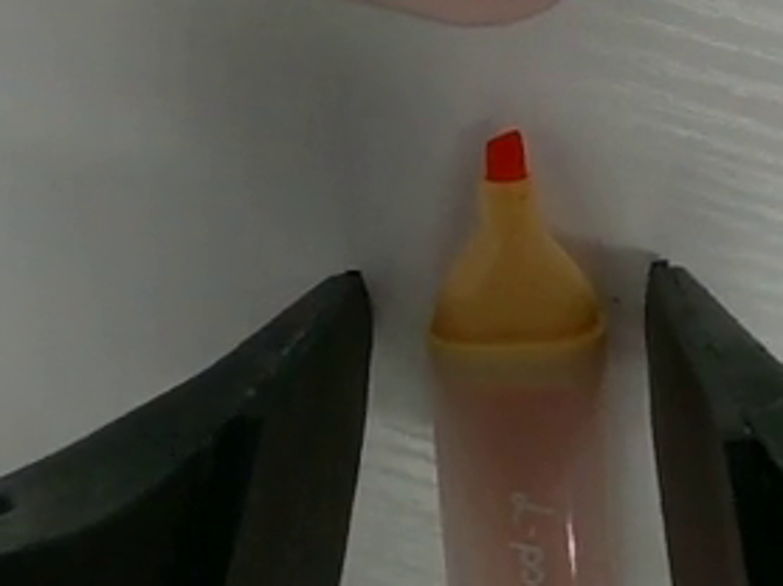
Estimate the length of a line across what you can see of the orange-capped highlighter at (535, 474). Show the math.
True size ≈ 2.2 cm
Endpoints: (439, 479), (605, 472)
Size in pixels = √((605 − 439)² + (479 − 472)²) = 166 px
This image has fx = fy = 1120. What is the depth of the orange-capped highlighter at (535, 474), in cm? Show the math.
Depth = focal length × true size / size in pixels = 1120 × 2.2 / 166 = 14.8 cm
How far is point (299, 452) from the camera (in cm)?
9.3
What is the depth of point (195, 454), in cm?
8.6
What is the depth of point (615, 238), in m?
0.149
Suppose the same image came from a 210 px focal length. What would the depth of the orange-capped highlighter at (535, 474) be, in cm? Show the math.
Depth = focal length × true size / size in pixels = 210 × 2.2 / 166 = 2.8 cm
